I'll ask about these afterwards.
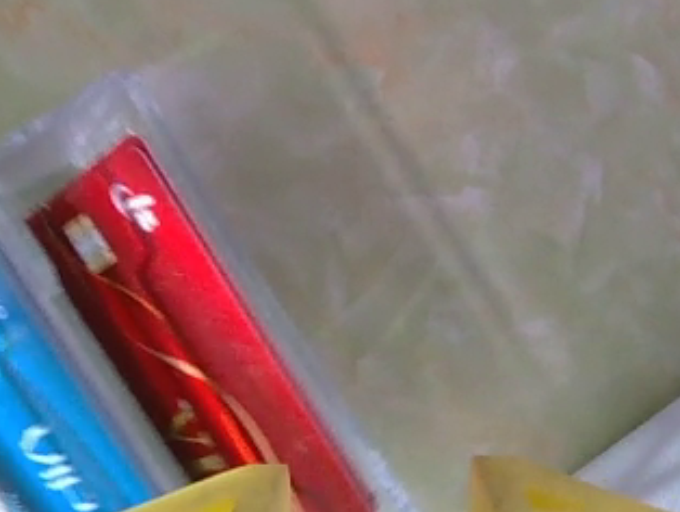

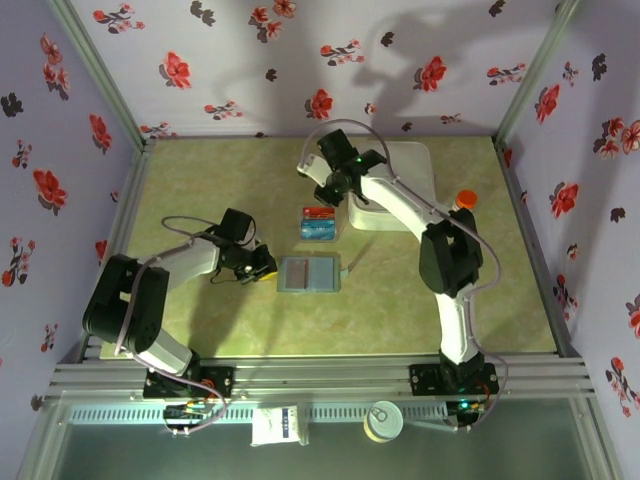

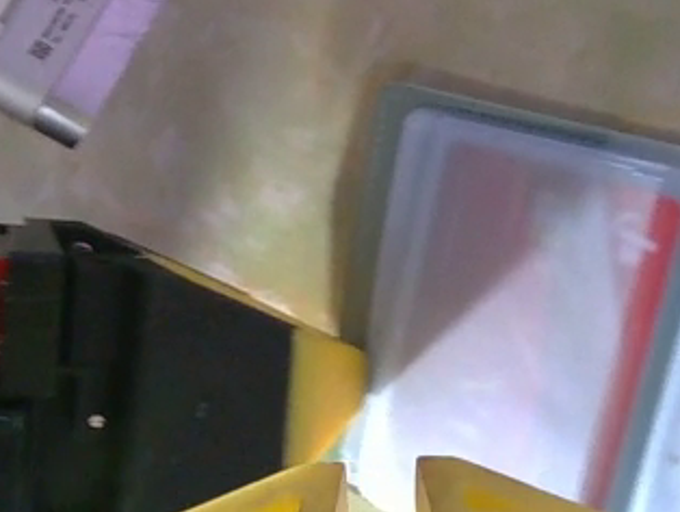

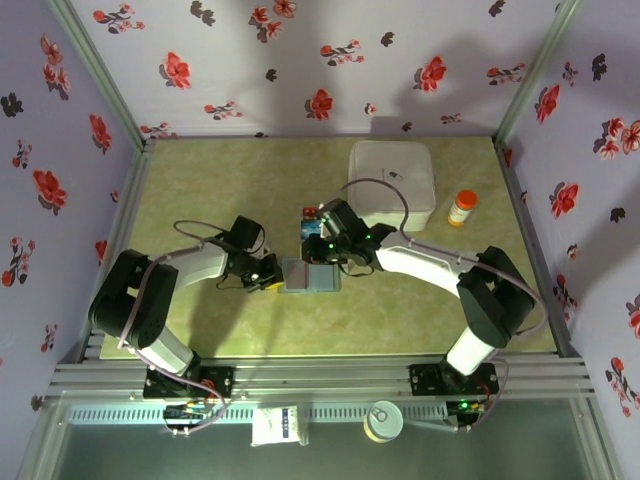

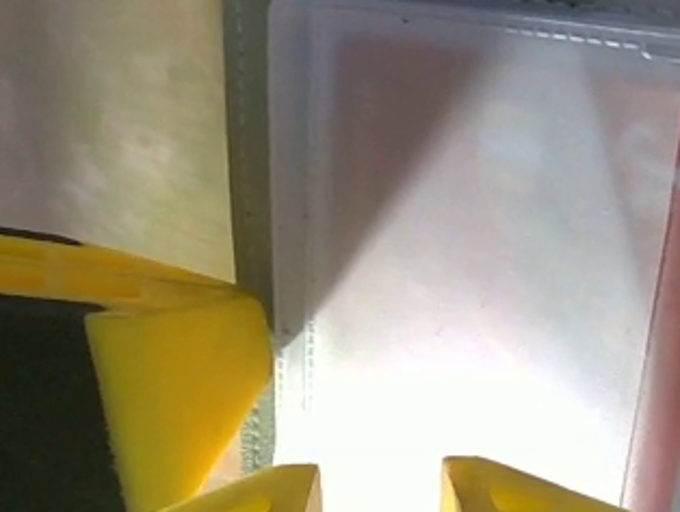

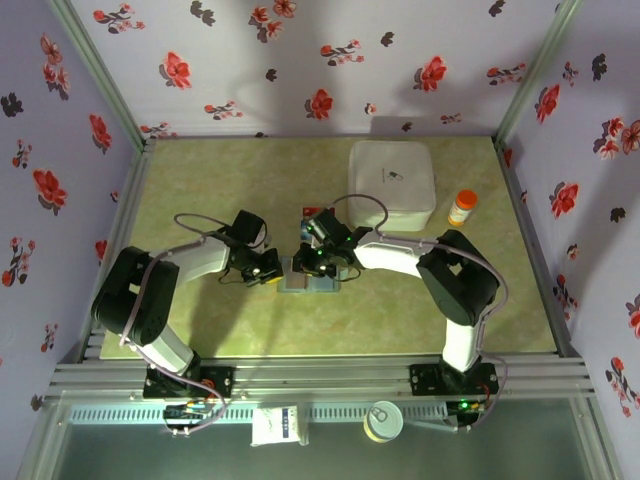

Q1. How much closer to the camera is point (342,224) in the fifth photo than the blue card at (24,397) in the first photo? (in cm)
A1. 4

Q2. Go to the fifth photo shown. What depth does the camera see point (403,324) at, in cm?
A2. 13

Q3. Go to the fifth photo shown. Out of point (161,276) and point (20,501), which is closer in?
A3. point (20,501)

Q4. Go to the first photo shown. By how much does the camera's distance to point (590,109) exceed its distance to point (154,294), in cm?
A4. 7

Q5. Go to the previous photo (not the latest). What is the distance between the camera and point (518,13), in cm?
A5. 10

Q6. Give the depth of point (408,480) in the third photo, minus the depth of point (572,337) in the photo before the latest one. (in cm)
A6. 10

